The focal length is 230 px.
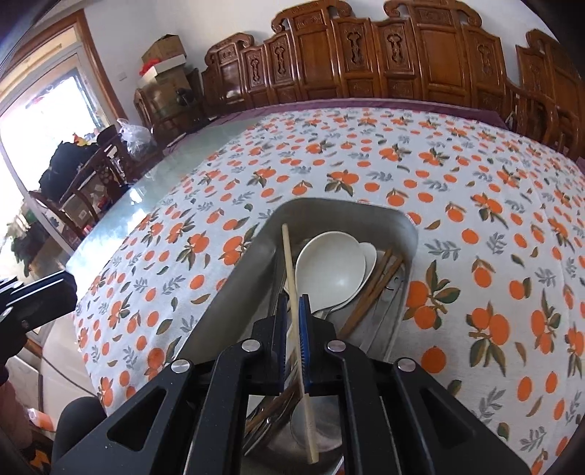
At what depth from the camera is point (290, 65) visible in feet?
3.458

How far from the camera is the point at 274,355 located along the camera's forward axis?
3.02 inches

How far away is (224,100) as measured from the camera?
1476mm

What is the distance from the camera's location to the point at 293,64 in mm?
1044

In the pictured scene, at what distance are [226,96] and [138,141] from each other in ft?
2.610

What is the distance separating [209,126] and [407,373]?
5.583 ft

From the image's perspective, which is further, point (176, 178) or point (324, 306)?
point (176, 178)

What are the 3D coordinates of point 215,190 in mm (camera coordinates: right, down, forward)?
(-136, -100, 381)

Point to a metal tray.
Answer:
(256, 256)

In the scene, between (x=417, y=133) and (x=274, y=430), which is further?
(x=417, y=133)

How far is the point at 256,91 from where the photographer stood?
128.8 centimetres

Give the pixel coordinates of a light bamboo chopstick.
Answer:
(292, 289)

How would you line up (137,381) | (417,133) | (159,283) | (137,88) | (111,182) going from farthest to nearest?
(137,88), (111,182), (417,133), (159,283), (137,381)

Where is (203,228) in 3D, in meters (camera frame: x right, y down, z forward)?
(-0.130, -0.027, 0.312)

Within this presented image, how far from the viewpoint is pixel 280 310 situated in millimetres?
105

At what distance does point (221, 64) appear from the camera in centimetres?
126.2

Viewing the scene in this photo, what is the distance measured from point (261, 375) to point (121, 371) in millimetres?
249

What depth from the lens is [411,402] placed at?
48 millimetres

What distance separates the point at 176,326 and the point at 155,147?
175.6cm
